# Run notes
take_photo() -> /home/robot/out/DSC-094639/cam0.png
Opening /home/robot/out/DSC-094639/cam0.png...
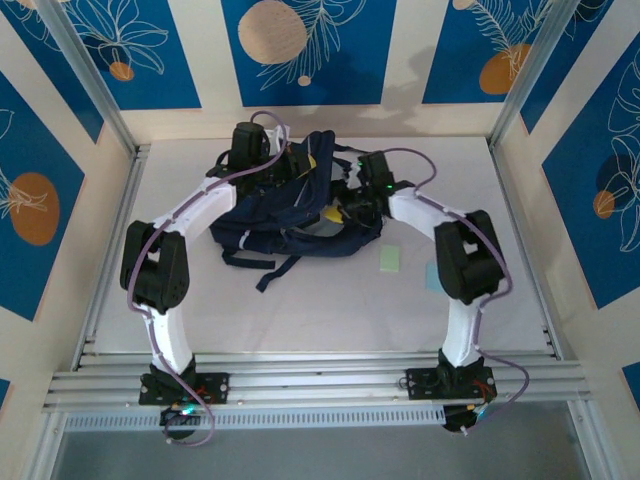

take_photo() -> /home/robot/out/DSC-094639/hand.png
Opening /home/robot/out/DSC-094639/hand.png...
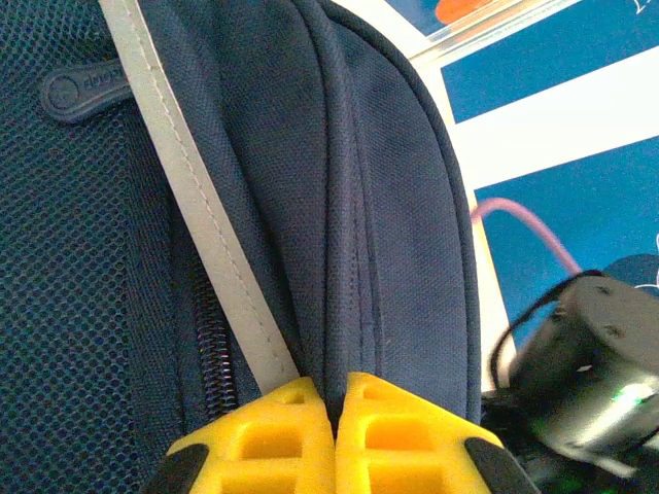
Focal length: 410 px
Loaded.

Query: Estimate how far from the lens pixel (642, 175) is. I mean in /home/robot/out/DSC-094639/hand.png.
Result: 54.5 centimetres
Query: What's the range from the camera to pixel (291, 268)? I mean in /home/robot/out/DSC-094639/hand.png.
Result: 8.9 centimetres
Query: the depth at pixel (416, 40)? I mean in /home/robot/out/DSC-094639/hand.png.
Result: 62.7 centimetres
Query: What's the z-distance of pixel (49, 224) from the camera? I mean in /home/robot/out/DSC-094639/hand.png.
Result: 11.9 centimetres
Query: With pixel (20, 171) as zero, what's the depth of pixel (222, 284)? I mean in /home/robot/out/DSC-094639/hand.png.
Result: -3.1 centimetres
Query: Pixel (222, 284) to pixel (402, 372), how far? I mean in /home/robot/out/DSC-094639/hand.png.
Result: 5.0 centimetres
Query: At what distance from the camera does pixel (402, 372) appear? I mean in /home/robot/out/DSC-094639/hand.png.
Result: 10.3 centimetres
